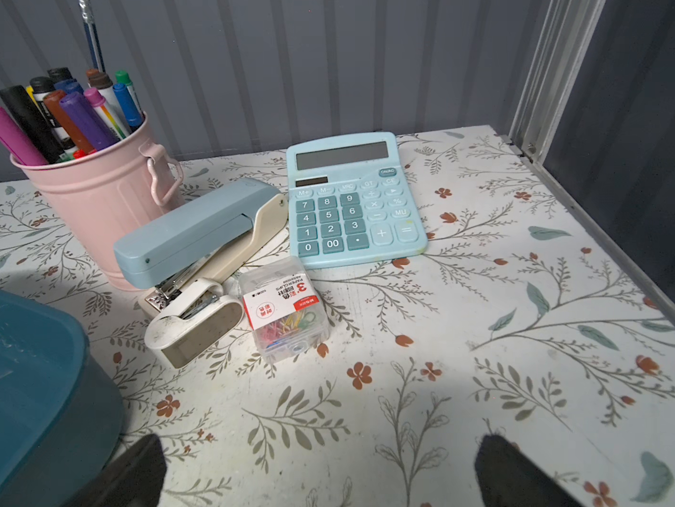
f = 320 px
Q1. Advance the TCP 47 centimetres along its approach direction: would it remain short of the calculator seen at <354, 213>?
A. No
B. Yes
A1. A.

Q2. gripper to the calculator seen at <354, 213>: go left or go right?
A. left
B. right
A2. B.

